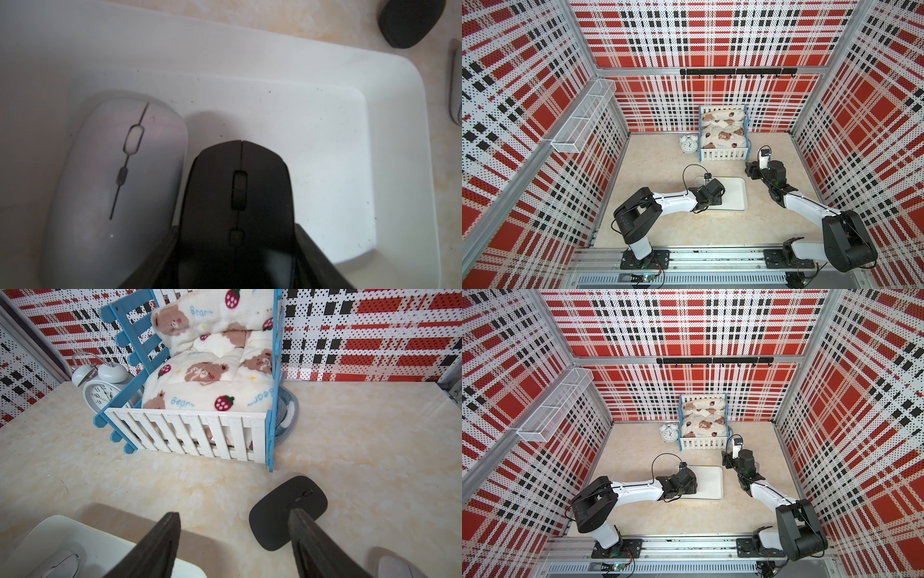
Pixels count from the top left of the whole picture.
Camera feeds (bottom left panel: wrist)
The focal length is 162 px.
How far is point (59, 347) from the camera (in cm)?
60.0
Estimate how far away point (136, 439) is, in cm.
32.1
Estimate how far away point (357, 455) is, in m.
0.275
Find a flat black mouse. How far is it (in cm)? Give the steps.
Position in the image: (271, 521)
Edges: (254, 537), (317, 486)
Apparent size = √((317 − 254)² + (537 − 486)²) = 81 px
True size ≈ 11.3 cm
Distance from the camera = focal length × true size ÷ apparent size = 162 × 11.3 ÷ 81 = 22.6 cm
